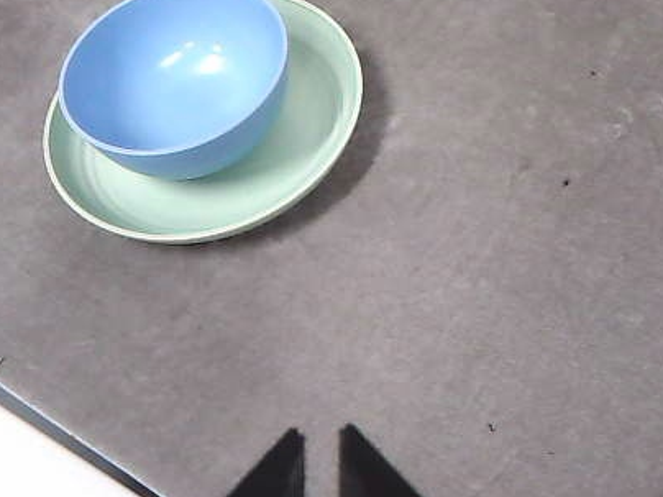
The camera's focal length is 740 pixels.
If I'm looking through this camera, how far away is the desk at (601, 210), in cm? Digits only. 40.0
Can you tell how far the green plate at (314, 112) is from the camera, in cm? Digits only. 45.4
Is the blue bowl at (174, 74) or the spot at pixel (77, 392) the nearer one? spot at pixel (77, 392)
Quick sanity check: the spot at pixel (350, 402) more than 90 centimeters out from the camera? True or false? False.
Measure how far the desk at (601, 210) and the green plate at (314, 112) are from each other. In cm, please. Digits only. 17.5
